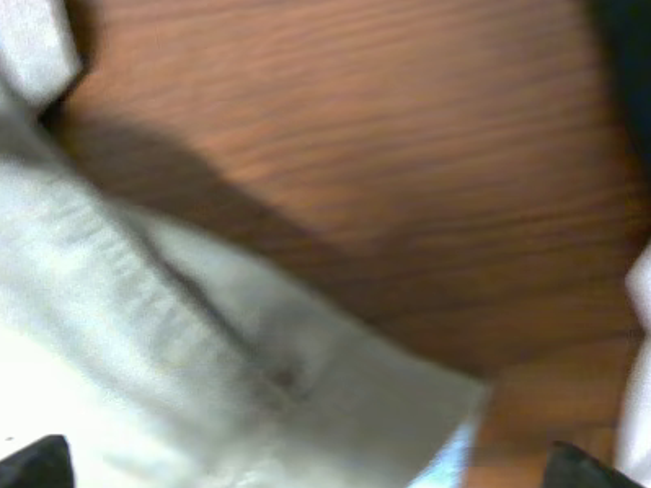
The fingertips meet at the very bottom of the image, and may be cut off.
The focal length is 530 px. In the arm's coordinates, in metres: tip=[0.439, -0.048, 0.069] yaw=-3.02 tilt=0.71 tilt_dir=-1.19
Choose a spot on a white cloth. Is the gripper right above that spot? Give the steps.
White cloth: at (15, 312)
Going straight down, the gripper lands at: (349, 463)
Error right in the picture ≈ -0.093 m
Error up in the picture ≈ 0.041 m
Picture right, in the arm's axes = (cos(yaw), sin(yaw)) = (cos(-3.02), sin(-3.02)) = (-0.993, -0.121)
Picture up, in the arm's axes = (-sin(yaw), cos(yaw)) = (0.121, -0.993)
Move = error right × picture right + error up × picture up = -0.093 × (-0.993, -0.121) + 0.041 × (0.121, -0.993) = (0.097, -0.029) m
Goal = tip + move = (0.439, -0.048) + (0.097, -0.029) = (0.536, -0.077) m
Distance to move = √(0.097² + (-0.029)²) = 0.101 m
Lined up (within 0.02 m)? 0.101 ≥ 0.02, so no
